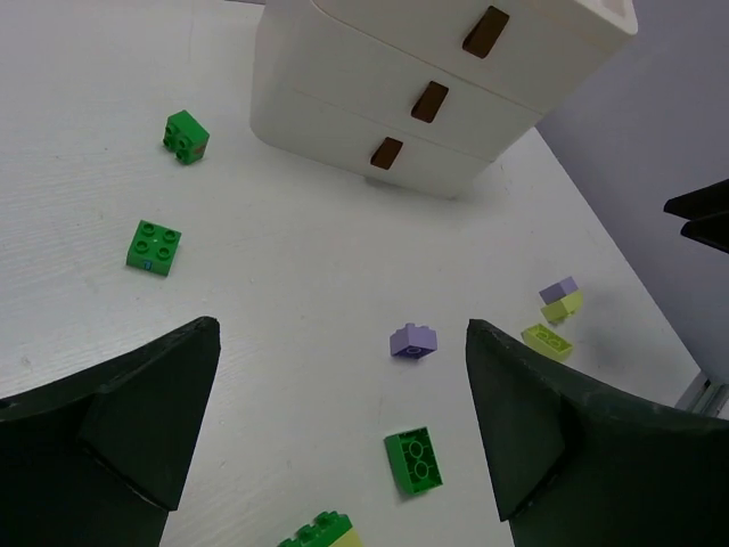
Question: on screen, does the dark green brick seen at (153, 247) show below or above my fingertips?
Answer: above

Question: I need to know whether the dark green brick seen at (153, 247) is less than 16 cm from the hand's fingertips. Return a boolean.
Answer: false

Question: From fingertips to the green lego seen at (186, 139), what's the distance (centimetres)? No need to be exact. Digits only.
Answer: 30

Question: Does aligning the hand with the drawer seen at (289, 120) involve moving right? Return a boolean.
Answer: false

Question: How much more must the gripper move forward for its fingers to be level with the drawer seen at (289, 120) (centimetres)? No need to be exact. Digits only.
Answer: 31

